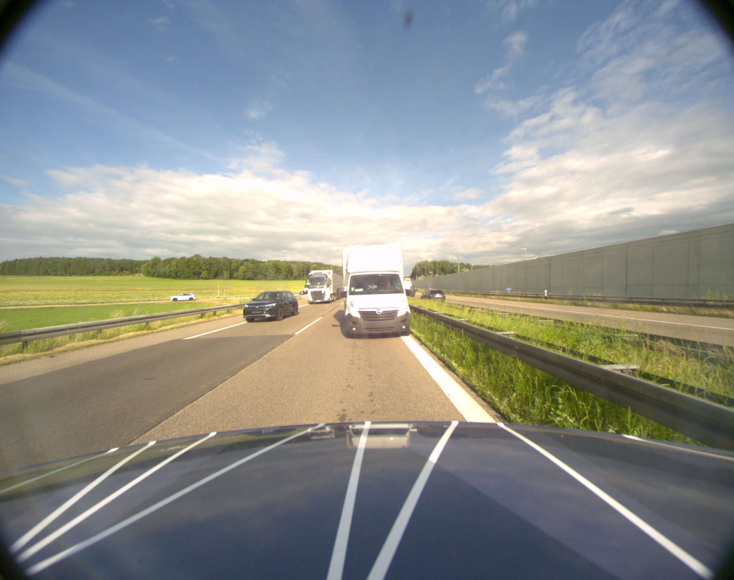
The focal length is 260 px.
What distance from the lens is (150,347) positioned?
840cm

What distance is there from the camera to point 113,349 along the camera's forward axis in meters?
8.28

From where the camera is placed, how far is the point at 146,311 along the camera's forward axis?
3762cm

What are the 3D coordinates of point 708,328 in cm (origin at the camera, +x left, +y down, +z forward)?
(-1367, 142, 1035)

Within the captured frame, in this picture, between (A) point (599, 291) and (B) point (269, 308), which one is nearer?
(B) point (269, 308)

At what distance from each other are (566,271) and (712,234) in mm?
13504

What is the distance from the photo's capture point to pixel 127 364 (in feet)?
21.4

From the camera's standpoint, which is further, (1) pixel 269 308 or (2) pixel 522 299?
(2) pixel 522 299

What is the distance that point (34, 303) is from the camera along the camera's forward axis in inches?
1921

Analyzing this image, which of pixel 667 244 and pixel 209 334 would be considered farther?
pixel 667 244

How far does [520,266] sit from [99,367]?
154 ft

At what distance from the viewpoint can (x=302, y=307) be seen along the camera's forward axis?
25715 mm

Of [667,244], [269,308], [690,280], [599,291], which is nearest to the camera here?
[269,308]

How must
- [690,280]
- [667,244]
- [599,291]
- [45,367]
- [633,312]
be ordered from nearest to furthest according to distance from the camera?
[45,367], [633,312], [690,280], [667,244], [599,291]

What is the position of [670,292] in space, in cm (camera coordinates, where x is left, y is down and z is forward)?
(-2464, 1, 2100)

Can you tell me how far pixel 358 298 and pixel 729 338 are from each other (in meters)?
12.1

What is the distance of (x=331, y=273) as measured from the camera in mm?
31112

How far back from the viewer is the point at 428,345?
22.6ft

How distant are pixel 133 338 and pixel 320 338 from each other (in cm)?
752

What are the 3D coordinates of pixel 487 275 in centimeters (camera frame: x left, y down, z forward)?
(-2425, -362, 5260)

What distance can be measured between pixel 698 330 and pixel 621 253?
1992 centimetres

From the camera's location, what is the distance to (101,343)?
9042 millimetres

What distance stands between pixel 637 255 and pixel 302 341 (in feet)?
102
